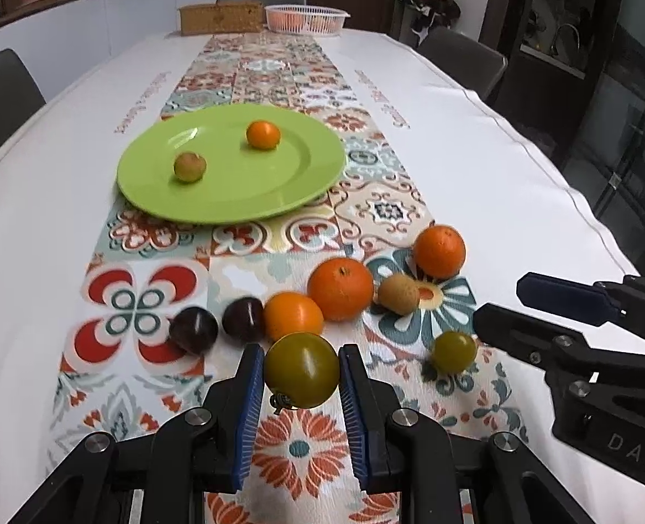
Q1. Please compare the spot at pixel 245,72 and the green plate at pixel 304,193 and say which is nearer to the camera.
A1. The green plate at pixel 304,193.

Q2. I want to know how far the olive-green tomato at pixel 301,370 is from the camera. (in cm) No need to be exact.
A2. 11 centimeters.

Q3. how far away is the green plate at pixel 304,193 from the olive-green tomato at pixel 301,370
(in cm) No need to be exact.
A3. 18 centimeters.

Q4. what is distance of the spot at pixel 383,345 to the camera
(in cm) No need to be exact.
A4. 20 centimeters.

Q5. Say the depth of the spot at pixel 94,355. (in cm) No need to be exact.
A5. 17 centimeters.

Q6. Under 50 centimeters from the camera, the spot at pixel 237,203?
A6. Yes.

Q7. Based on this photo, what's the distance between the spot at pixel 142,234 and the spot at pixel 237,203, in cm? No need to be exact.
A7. 8 centimeters.

